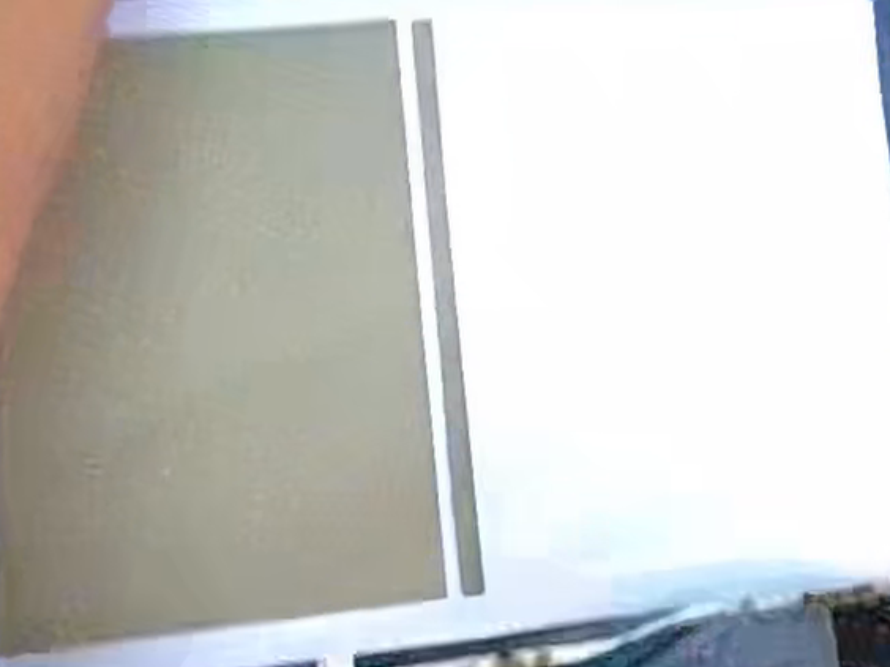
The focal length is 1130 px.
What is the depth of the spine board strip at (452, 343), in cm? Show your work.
Endpoints: (420, 21), (474, 594)
Real span: about 22.9 cm
Apparent span = sqrt((474 - 420)^2 + (594 - 21)^2) = 576 px
Depth = focal length * real span / apparent span = 1130 * 22.9 / 576 = 44.9 cm
